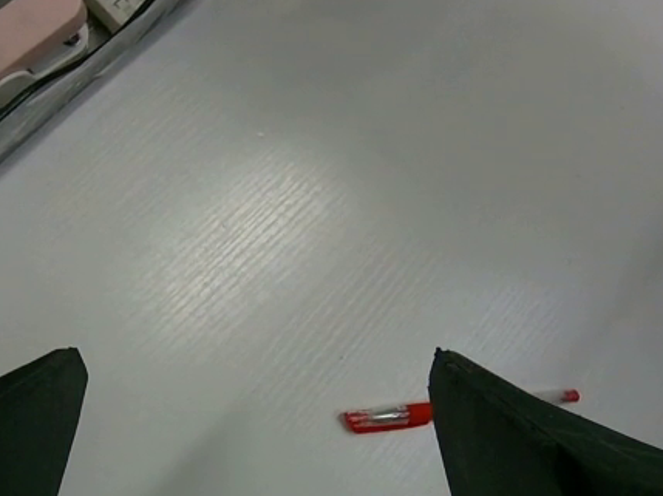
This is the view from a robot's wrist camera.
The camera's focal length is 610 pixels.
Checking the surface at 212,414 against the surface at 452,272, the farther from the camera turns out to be the surface at 452,272.
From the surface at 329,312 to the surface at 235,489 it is 0.10 m.
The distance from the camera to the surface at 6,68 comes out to 0.26 m.
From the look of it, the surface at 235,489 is 0.30 m from the camera.
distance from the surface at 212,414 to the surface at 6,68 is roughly 0.19 m
